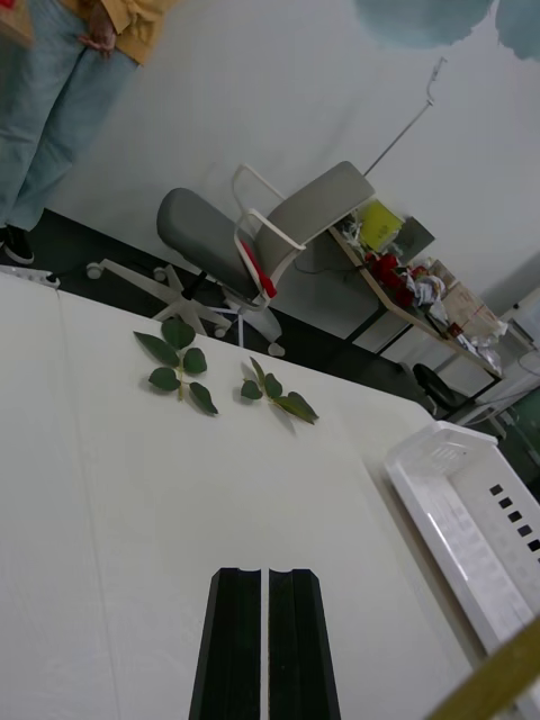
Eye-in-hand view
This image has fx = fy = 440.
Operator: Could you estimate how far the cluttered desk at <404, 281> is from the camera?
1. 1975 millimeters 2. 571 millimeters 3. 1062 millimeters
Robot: 1
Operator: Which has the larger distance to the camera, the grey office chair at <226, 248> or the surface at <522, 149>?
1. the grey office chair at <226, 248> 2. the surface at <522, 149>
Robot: 2
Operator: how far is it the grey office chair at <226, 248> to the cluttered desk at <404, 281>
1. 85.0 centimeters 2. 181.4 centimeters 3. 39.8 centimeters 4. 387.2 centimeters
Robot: 1
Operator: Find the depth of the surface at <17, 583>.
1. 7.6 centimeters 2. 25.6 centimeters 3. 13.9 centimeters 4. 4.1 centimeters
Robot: 2
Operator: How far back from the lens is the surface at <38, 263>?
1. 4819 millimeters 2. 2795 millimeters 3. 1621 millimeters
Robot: 3
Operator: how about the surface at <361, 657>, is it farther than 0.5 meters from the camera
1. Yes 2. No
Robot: 2
